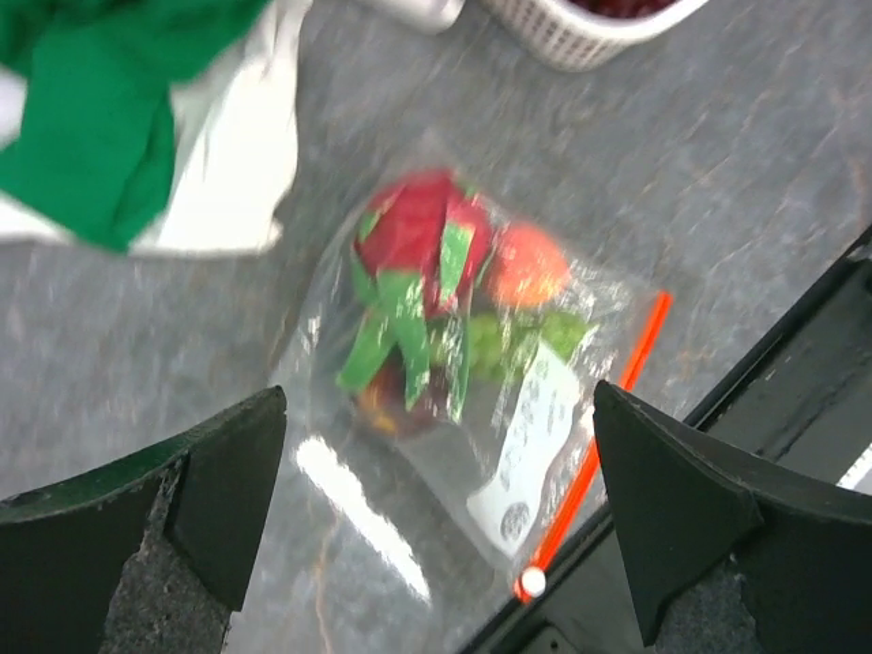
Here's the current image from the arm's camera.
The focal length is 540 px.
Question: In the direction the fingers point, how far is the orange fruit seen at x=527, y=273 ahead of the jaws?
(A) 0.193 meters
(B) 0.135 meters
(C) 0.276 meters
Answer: (A)

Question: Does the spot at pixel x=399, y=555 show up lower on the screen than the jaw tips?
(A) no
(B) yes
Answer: (B)

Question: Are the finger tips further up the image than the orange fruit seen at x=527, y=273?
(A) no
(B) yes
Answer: (A)

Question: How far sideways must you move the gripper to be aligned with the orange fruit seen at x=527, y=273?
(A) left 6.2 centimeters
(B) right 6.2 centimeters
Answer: (B)

